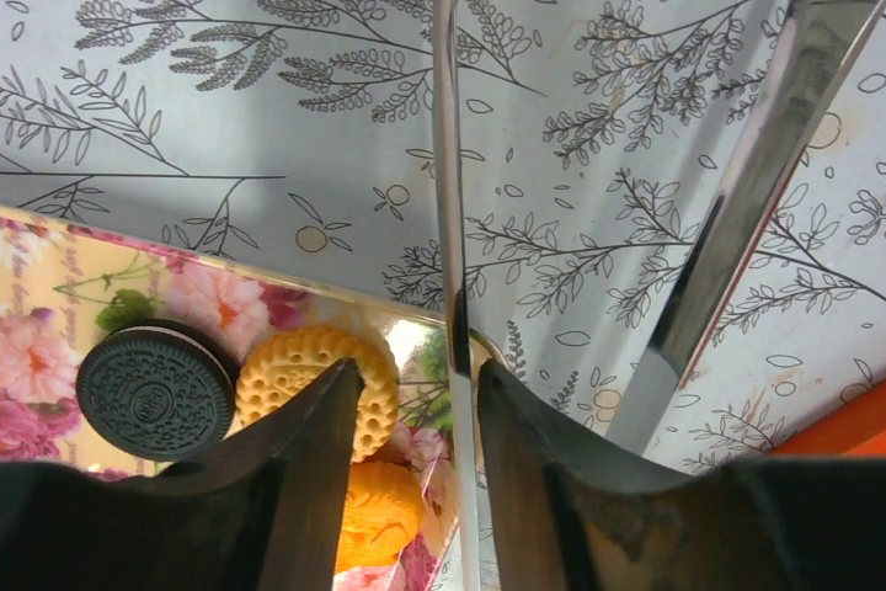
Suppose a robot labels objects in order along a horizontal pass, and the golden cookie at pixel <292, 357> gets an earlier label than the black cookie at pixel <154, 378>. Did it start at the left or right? right
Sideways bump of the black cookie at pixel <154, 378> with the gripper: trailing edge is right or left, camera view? right
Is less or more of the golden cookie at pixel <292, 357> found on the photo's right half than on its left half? less
